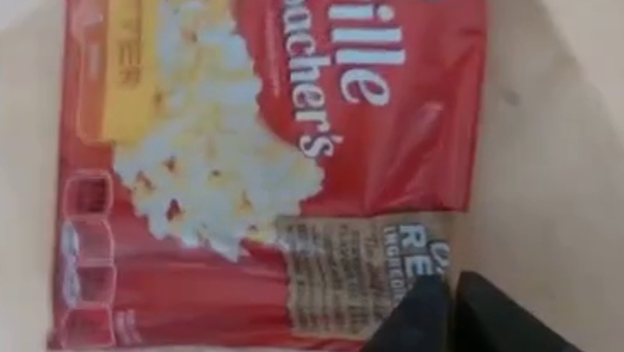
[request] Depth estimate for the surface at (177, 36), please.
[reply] 12.2 centimetres.
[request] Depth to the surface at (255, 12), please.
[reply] 11.5 centimetres.
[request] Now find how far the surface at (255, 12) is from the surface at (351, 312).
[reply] 6.3 centimetres.
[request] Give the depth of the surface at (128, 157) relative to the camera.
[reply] 12.2 centimetres.
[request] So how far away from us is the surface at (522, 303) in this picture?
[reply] 10.5 centimetres.
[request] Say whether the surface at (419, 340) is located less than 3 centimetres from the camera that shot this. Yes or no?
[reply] No.
